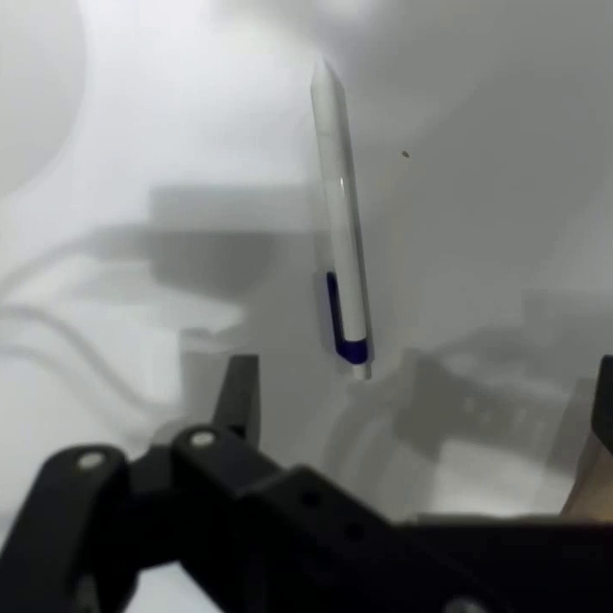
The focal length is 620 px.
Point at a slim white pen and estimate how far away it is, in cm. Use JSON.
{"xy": [341, 212], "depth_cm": 27.6}
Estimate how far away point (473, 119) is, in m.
0.269
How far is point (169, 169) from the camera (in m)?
0.267
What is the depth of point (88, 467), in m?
0.104
